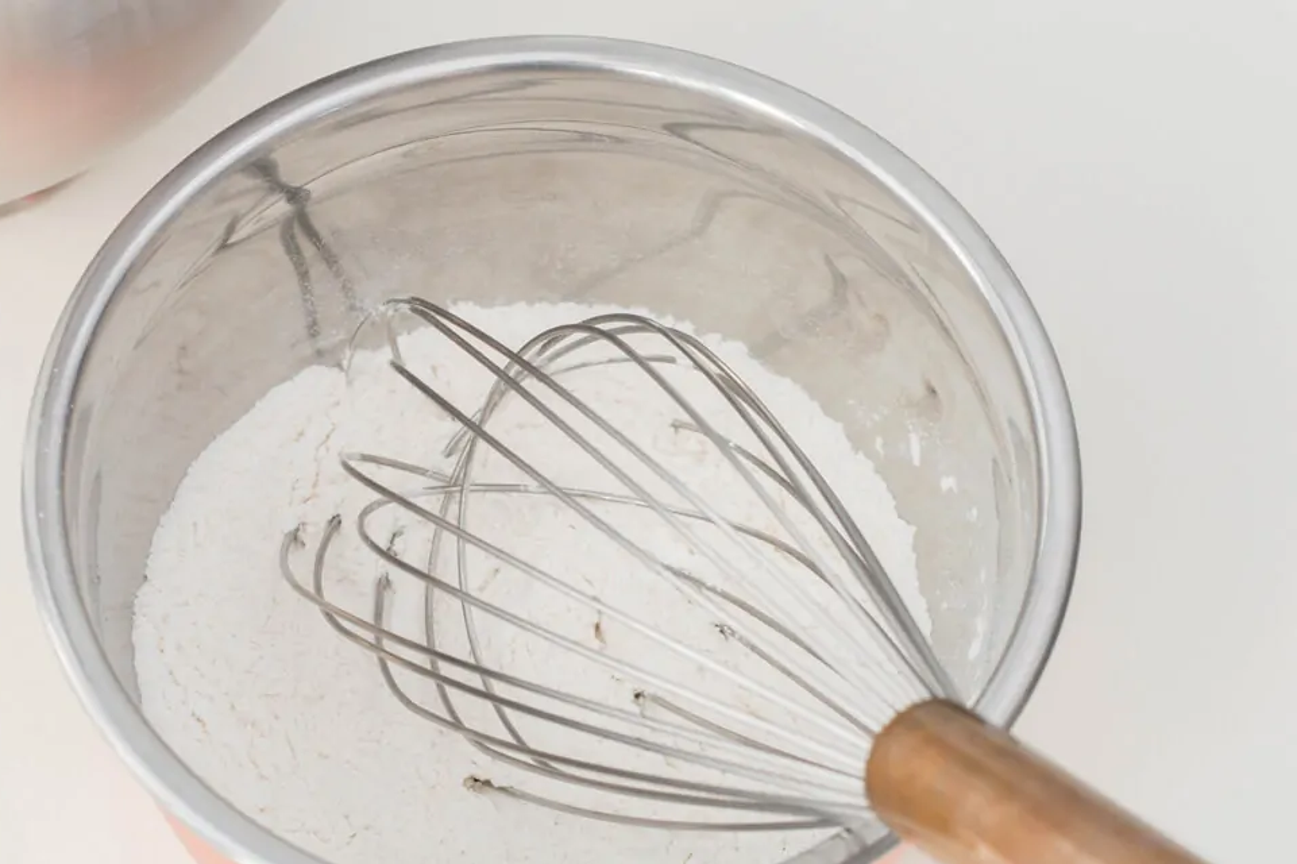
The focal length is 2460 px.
### I'd like the distance from the camera to the metal whisk loop located at (625, 502). A rough figure will do.
515 millimetres.

